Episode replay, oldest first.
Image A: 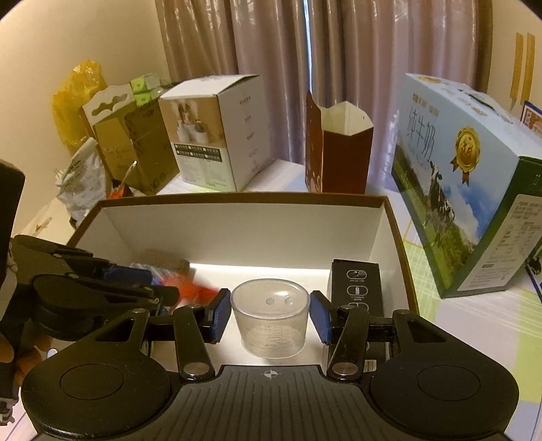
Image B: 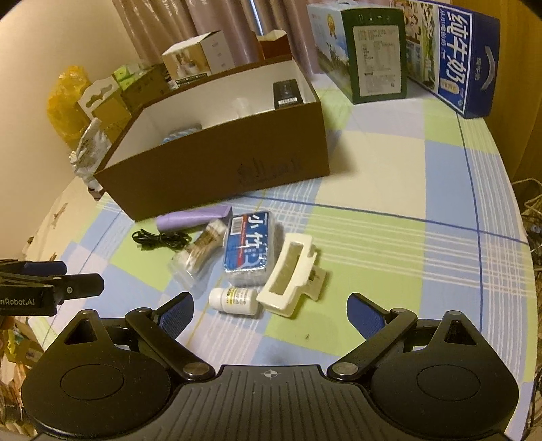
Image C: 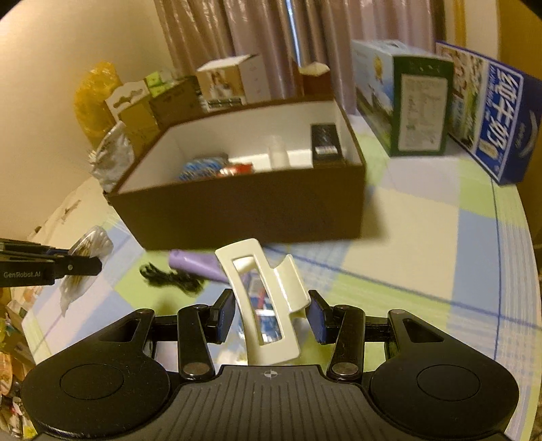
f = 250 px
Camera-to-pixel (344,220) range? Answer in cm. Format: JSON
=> {"answer_cm": 29.8}
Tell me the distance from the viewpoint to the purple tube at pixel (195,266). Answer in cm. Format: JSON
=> {"answer_cm": 32.1}
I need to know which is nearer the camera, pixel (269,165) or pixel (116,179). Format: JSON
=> {"answer": "pixel (269,165)"}
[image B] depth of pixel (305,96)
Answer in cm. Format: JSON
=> {"answer_cm": 34.7}
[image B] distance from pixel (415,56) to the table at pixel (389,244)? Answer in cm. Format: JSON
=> {"answer_cm": 48.0}
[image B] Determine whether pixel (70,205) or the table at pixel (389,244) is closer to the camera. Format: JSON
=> {"answer": "table at pixel (389,244)"}
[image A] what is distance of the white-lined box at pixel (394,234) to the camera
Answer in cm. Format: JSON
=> {"answer_cm": 19.4}
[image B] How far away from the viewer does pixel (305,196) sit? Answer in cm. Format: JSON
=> {"answer_cm": 33.6}
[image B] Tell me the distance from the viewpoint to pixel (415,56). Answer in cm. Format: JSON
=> {"answer_cm": 39.9}
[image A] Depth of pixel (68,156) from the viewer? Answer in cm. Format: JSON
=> {"answer_cm": 113.6}
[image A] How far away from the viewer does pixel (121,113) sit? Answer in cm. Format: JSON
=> {"answer_cm": 99.1}
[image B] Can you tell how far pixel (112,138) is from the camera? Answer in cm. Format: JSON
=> {"answer_cm": 110.9}
